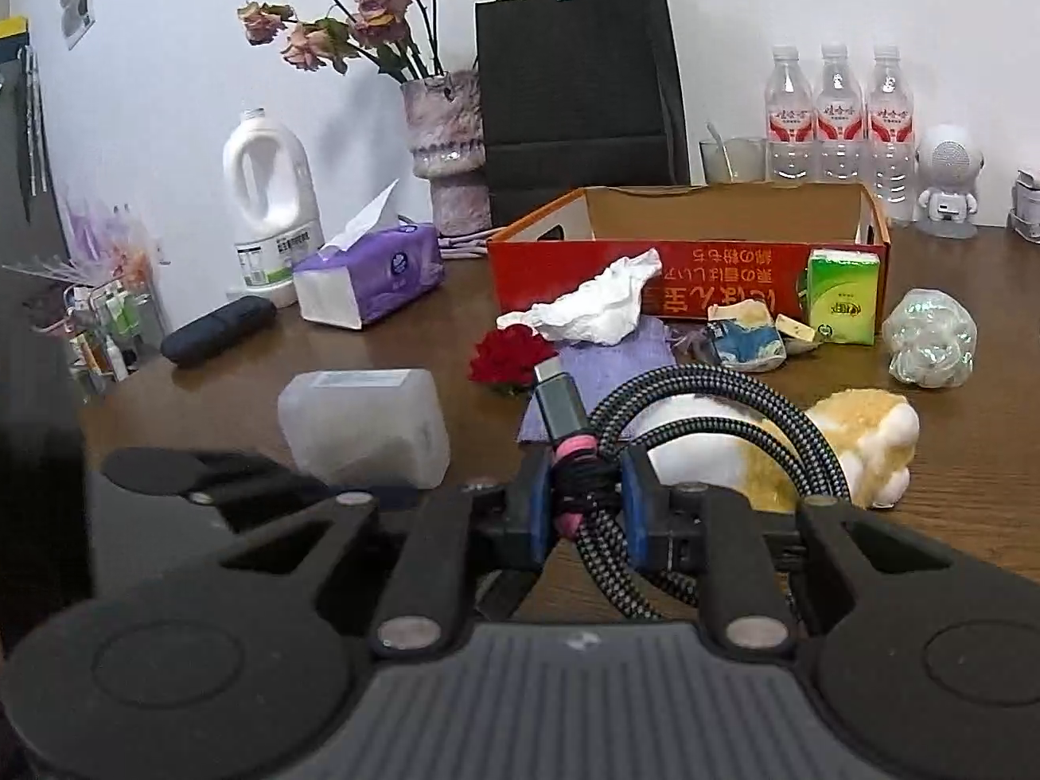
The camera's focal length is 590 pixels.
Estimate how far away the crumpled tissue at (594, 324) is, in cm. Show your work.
Actual size ≈ 4.5 cm
Opposite edges: (577, 288), (604, 346)
Size in the image = √((604 - 577)² + (346 - 288)²) = 64 px
Distance from the camera = focal length × actual size / size in the image = 590 × 4.5 / 64 = 41.5 cm
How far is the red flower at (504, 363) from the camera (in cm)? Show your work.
Actual size ≈ 4.7 cm
Opposite edges: (488, 384), (532, 329)
Size in the image = √((532 - 488)² + (384 - 329)²) = 70 px
Distance from the camera = focal length × actual size / size in the image = 590 × 4.7 / 70 = 39.6 cm
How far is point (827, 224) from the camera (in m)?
0.579
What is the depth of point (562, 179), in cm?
72.5
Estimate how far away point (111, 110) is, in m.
1.341
